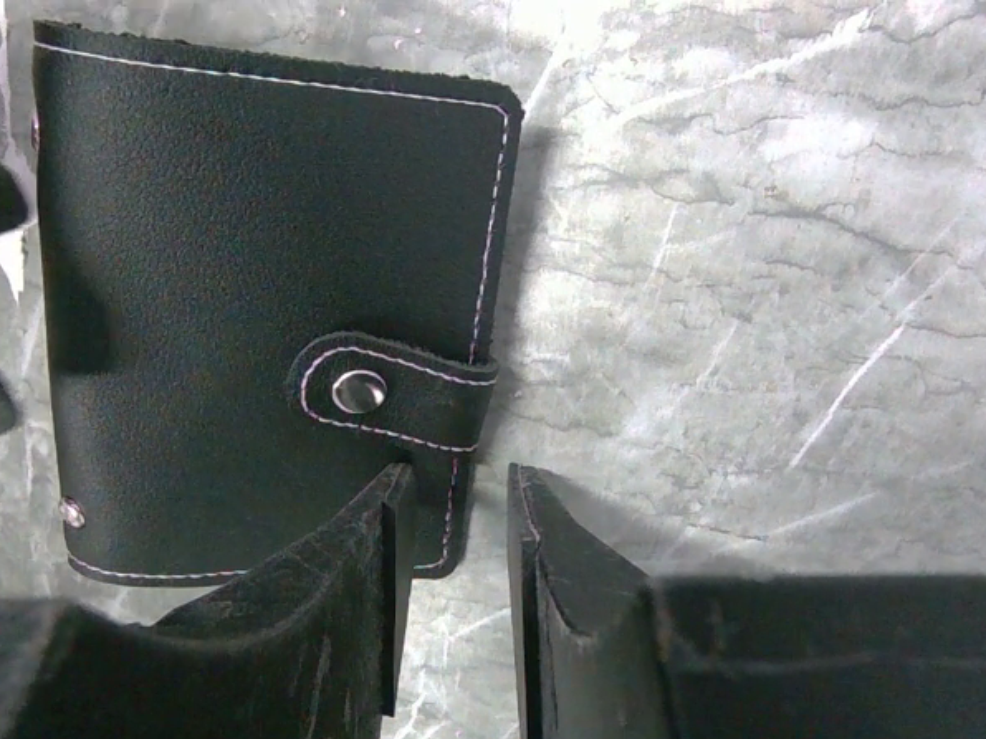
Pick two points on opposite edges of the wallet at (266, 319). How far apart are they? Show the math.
Physical span ≈ 7.7 cm
Opposite edges: (47, 299), (490, 340)
Apparent span = sqrt((490 - 47)^2 + (340 - 299)^2) = 445 px
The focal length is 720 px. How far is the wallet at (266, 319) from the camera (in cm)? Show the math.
Distance = focal length * physical span / apparent span = 720 * 7.7 / 445 = 12.5 cm
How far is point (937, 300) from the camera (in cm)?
11.9
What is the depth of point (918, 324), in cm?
12.0
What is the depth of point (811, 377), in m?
0.128
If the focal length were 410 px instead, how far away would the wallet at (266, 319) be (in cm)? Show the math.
Distance = focal length * physical span / apparent span = 410 * 7.7 / 445 = 7.1 cm
